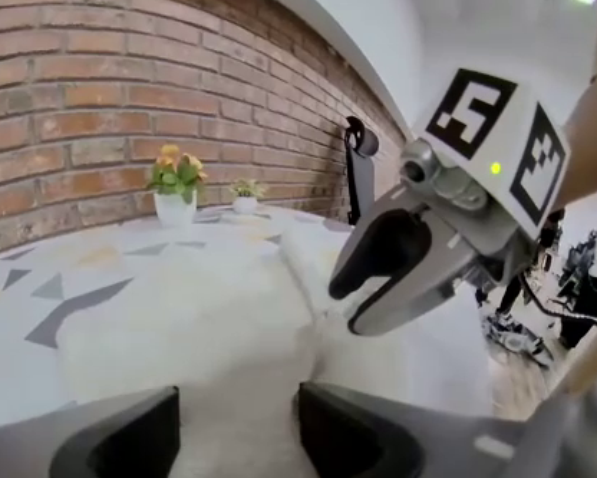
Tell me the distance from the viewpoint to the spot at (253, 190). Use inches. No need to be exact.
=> 21 inches.
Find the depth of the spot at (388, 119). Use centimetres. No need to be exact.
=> 175 centimetres.
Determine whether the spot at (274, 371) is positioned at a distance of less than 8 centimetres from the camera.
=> Nope.
